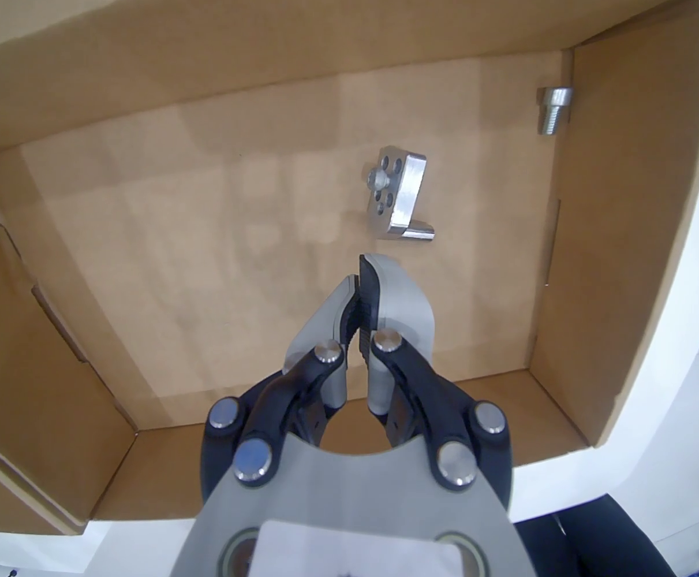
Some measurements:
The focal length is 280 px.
How far does the metal bracket seen at (x=397, y=197) sit from the steel bolt seen at (x=552, y=109)? [millimeters] Reply in plain English.
Answer:
roughly 92 millimetres
How far does point (x=358, y=97) sit from point (x=445, y=313)? [millimeters] Reply in plain English.
Answer:
roughly 133 millimetres
How far does point (x=539, y=524) sit from point (x=132, y=490)? [millimeters] Reply in plain English.
Answer:
roughly 1047 millimetres
How far does point (x=475, y=311) sit from point (x=268, y=59)? [millimeters] Reply in plain English.
Answer:
roughly 174 millimetres
Depth check: is the metal bracket seen at (x=397, y=197) in front of point (x=475, y=311) from the camera's point of view?
Answer:
Yes.
